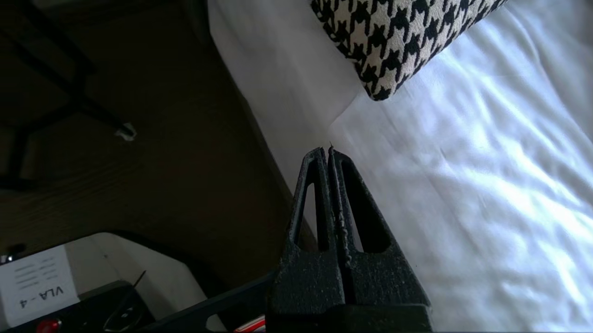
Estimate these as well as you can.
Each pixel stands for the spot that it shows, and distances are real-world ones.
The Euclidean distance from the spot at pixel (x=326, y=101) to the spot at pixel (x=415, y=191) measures 126 mm.
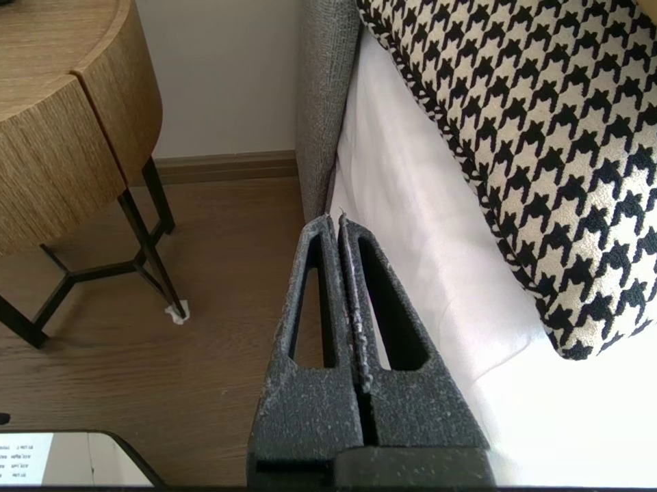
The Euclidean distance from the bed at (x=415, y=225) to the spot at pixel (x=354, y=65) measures 236 mm.
